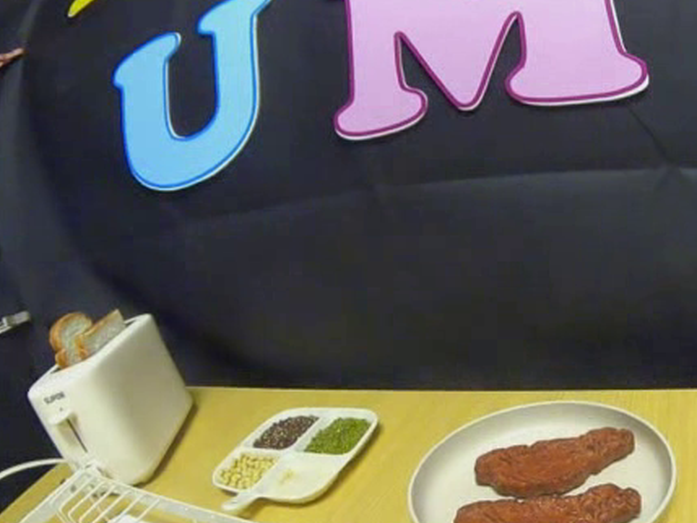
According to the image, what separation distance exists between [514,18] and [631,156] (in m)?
0.212

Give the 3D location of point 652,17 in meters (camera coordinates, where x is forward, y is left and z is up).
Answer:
(0.424, -0.256, 0.302)

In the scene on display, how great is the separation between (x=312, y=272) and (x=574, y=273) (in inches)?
12.65

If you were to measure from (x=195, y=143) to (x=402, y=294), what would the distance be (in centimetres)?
39.1

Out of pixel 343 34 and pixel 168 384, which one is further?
pixel 168 384

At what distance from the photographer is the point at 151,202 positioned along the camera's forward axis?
79.2 centimetres

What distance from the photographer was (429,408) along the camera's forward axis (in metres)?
0.510

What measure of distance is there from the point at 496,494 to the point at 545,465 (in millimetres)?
44

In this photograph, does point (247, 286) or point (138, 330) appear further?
point (247, 286)

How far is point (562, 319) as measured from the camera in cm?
53.0

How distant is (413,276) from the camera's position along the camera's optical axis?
0.609 m

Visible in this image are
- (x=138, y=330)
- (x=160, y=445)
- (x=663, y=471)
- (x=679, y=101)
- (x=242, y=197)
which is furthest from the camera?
(x=242, y=197)

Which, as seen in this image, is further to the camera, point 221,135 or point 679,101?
point 221,135

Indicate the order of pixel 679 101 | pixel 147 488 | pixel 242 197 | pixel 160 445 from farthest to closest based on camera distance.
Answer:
pixel 242 197 > pixel 160 445 > pixel 147 488 > pixel 679 101

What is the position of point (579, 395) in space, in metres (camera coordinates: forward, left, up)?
(0.442, -0.210, -0.142)

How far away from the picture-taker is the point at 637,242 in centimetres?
47.5

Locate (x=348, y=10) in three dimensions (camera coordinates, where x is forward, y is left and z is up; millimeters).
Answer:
(577, 39, 341)

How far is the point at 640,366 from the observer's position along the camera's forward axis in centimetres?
49.5

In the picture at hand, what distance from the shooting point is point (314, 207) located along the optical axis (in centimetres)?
65.3

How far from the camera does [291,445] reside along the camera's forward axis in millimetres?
505

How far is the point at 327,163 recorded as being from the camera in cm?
63.1

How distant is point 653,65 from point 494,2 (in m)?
0.184

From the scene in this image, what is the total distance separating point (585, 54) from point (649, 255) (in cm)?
25.1
